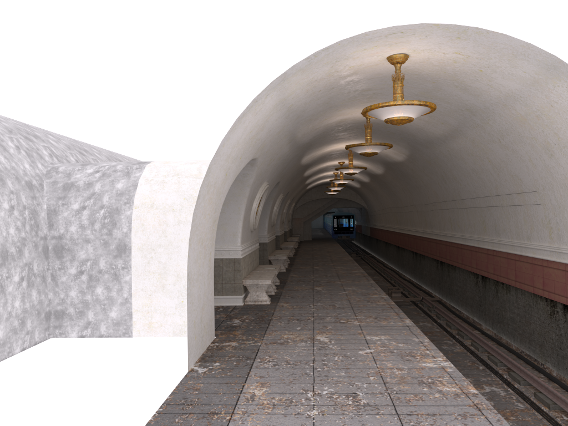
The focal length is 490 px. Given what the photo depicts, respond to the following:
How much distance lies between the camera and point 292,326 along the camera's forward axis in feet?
26.4

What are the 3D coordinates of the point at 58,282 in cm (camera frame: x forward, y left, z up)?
(761, 349, -108)

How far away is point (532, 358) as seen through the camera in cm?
938

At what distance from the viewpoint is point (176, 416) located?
450 centimetres

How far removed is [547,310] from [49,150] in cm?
954

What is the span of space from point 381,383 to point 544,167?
4866mm

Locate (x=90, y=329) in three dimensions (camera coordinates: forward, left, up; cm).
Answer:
(757, 297, -179)

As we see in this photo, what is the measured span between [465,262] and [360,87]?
703 centimetres

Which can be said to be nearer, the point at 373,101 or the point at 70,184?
the point at 70,184

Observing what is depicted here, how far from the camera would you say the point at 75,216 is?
25.1ft

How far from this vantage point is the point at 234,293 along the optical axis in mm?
10152

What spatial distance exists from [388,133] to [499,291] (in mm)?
4724

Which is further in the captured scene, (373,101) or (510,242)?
(510,242)

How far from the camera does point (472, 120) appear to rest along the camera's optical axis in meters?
8.89

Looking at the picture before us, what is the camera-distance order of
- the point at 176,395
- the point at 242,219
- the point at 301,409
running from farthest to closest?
the point at 242,219
the point at 176,395
the point at 301,409

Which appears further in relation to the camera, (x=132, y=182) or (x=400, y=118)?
(x=132, y=182)

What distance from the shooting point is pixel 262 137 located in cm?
785

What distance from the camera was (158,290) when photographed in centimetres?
751

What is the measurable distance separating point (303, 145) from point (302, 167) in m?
4.57

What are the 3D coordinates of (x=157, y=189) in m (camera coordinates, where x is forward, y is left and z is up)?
(7.79, 2.00, 0.36)

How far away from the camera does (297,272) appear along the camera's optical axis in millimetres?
15847

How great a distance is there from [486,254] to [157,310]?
7929mm

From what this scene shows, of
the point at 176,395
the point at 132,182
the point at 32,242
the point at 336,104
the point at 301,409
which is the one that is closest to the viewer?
the point at 301,409
